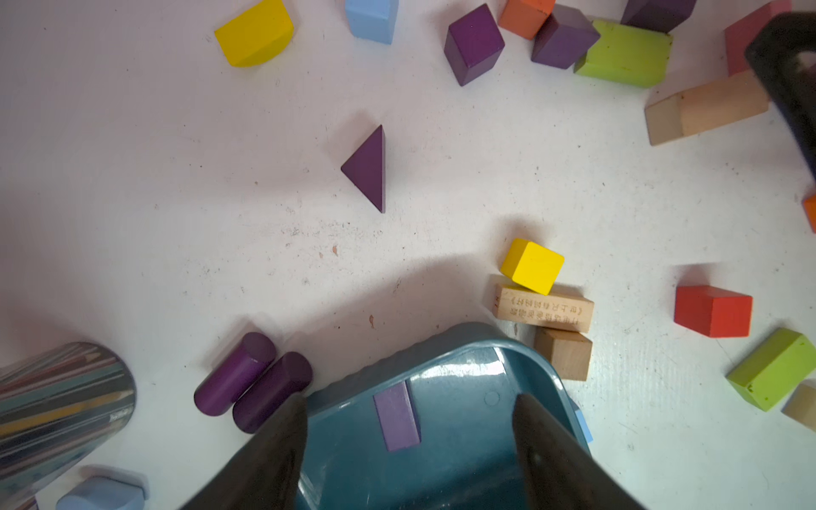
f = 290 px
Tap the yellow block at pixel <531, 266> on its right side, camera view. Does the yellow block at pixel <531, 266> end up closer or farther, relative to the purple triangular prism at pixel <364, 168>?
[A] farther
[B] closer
[B] closer
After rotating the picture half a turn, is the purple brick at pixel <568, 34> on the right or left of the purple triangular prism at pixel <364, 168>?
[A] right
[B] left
[B] left
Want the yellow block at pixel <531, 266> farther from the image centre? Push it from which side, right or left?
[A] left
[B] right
[A] left
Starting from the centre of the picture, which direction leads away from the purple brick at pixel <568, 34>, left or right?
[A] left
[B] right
[A] left
